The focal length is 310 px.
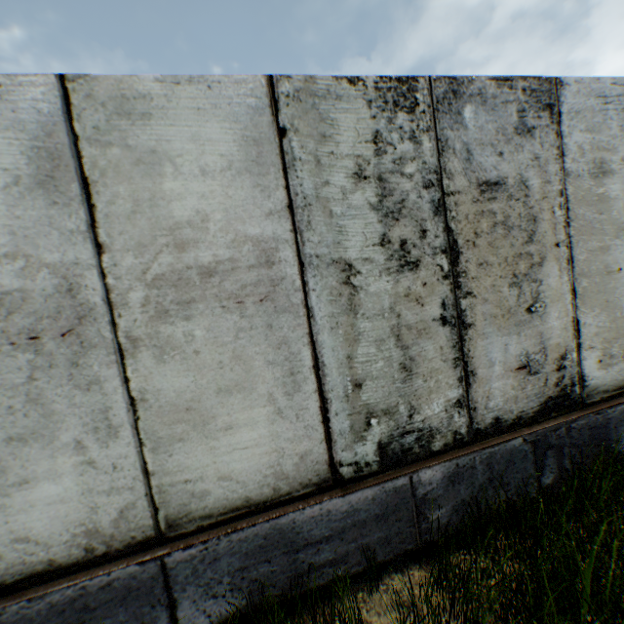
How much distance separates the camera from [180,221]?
2.00 metres

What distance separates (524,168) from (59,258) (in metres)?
3.50

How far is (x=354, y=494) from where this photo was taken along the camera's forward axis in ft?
7.70

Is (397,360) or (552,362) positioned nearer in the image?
(397,360)

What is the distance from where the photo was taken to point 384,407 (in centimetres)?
242

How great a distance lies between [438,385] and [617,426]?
2030 mm

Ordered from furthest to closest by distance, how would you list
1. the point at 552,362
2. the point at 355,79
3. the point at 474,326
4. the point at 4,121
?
the point at 552,362
the point at 474,326
the point at 355,79
the point at 4,121

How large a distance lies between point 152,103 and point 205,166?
1.52 ft

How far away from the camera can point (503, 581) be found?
2.03m

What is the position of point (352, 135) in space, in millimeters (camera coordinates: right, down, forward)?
(293, -1279, 2256)

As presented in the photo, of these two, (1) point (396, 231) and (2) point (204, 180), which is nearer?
(2) point (204, 180)

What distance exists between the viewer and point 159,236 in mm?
1977

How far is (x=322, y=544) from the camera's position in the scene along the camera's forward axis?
230 cm

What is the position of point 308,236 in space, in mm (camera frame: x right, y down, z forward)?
(-24, -535, 2211)

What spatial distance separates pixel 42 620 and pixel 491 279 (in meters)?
3.86

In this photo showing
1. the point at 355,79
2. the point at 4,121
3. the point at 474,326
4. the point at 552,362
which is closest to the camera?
the point at 4,121

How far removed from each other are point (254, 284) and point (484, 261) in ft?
6.18

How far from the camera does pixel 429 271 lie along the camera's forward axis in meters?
2.46

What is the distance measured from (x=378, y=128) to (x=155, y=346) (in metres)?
2.20

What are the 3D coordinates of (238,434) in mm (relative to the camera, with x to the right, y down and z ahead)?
(-508, 845, 2154)

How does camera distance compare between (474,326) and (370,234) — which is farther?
(474,326)

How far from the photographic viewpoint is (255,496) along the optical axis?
2.20m

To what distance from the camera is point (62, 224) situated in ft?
6.06
